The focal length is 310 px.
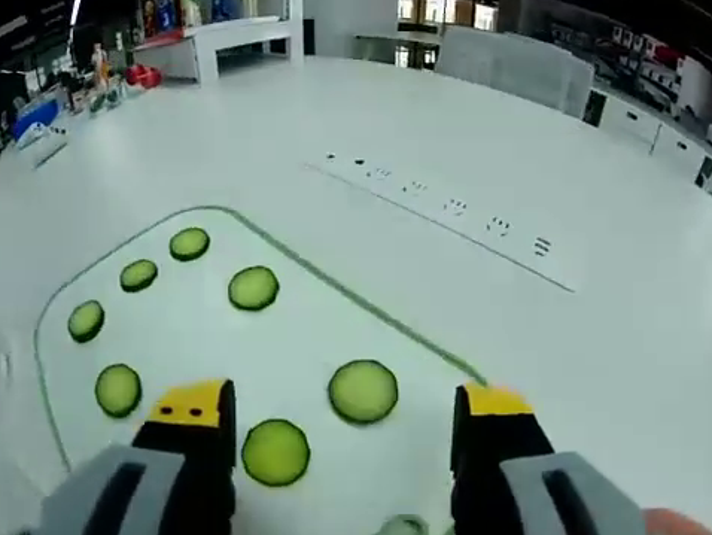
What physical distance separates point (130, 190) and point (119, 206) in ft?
0.109

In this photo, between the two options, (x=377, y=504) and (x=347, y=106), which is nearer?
(x=377, y=504)

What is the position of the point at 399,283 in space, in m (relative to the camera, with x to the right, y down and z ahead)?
(0.028, 0.011, 0.202)

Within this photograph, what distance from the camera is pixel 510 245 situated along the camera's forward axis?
233mm

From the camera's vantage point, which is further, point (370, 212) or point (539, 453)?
point (370, 212)

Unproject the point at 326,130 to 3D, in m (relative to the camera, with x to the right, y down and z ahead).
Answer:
(-0.037, -0.181, 0.386)

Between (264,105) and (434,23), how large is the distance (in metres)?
6.152

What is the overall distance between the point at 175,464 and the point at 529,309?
208mm

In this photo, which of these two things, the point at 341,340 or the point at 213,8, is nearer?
the point at 341,340

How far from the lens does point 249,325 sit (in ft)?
0.560

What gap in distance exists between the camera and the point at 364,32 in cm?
253.9

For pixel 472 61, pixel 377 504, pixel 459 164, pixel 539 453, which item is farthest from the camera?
pixel 472 61

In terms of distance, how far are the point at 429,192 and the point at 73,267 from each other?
341mm

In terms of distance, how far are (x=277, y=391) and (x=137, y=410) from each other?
8.0cm

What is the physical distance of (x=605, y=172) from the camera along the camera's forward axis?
357mm

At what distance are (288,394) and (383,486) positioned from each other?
0.065 m

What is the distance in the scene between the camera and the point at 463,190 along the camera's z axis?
0.943 feet

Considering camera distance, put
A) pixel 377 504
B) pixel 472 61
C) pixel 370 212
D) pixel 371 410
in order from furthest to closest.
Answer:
pixel 472 61 > pixel 370 212 > pixel 371 410 > pixel 377 504

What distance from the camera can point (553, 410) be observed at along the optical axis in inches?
5.42

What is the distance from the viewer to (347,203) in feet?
0.871

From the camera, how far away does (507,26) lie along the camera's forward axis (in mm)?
3774

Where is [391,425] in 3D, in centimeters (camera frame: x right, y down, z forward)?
(1.7, 7.5, 13.5)

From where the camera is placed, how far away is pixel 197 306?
0.177 metres
